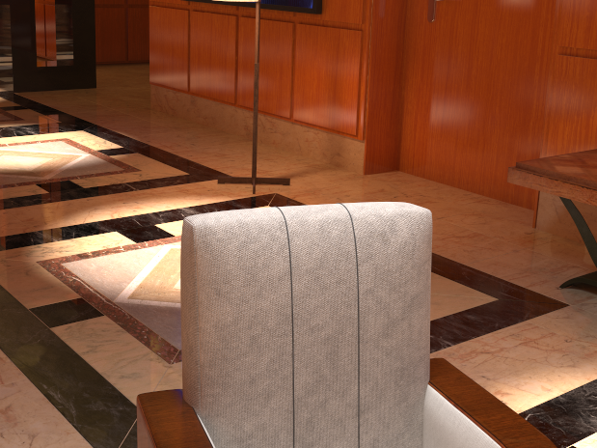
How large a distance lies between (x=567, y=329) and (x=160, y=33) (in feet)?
18.7

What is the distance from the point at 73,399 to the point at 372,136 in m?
3.72

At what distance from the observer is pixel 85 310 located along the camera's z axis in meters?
3.69

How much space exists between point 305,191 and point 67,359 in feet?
9.06

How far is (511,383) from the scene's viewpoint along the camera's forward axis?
3191mm

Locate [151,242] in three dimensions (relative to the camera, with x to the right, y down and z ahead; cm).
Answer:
(-79, 10, 460)

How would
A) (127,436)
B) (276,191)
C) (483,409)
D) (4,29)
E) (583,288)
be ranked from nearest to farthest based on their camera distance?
(483,409) < (127,436) < (583,288) < (276,191) < (4,29)

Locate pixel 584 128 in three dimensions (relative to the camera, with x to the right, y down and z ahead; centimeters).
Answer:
(158, -52, 468)

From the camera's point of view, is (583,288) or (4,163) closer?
(583,288)

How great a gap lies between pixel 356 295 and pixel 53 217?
11.6 ft

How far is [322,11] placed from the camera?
6.28m

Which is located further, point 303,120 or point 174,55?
point 174,55

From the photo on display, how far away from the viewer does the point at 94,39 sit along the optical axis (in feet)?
32.1

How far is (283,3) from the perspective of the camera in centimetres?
656

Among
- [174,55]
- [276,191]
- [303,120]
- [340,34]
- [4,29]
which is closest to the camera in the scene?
[276,191]

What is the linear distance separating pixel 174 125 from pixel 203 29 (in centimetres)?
93

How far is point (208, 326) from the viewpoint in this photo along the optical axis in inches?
68.2

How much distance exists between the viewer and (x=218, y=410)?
176 centimetres

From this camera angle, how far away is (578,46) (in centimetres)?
463

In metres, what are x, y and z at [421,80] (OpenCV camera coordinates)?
(0.89, -1.03, 6.10)

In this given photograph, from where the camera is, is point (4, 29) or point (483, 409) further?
point (4, 29)

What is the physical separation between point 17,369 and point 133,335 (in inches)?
19.1

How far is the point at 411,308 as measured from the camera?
186cm
